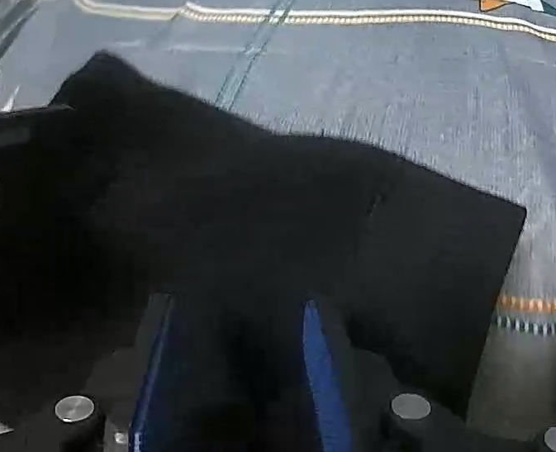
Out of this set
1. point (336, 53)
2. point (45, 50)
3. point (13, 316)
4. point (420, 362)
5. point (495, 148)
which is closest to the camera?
point (420, 362)

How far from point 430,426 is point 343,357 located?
25 mm

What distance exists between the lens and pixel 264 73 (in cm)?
28.9

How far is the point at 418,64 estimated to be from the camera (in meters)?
0.28

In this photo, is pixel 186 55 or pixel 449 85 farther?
pixel 186 55

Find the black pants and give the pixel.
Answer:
(228, 207)

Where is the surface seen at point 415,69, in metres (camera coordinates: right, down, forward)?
(0.080, -0.088, 0.276)

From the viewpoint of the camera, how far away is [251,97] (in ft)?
0.91

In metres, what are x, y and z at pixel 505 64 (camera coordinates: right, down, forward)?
(0.137, -0.092, 0.270)

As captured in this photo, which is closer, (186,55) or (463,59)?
(463,59)

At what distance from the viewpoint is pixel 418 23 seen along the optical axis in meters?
0.31

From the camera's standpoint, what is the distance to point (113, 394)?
82 millimetres

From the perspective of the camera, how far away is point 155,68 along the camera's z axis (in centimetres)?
30.5

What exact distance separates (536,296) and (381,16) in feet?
0.70

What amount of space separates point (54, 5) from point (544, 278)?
460mm

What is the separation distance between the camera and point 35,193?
190 millimetres

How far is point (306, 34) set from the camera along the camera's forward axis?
1.019 feet

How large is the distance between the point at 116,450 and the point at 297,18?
1.021 ft
